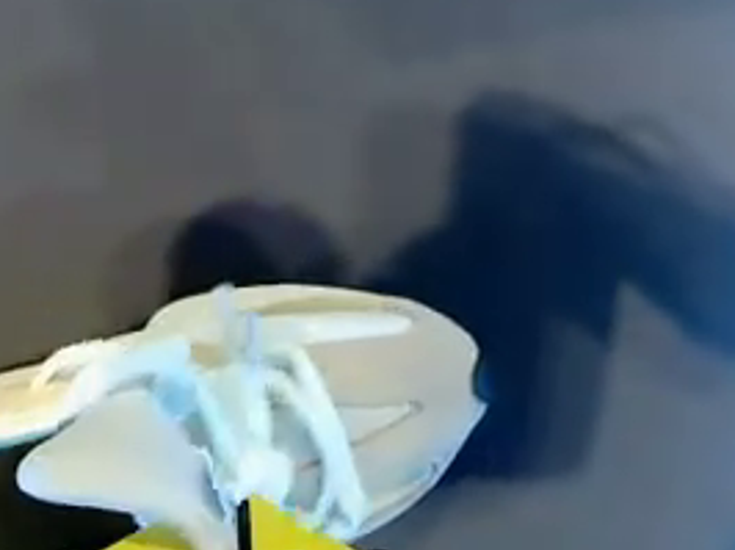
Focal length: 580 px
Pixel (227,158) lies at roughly 22.9 cm from the camera.
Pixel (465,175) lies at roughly 26.2 cm from the camera.
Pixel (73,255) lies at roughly 20.8 cm from the camera.
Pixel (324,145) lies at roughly 24.2 cm from the camera.
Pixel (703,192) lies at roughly 31.5 cm from the camera.
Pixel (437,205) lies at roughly 25.7 cm from the camera.
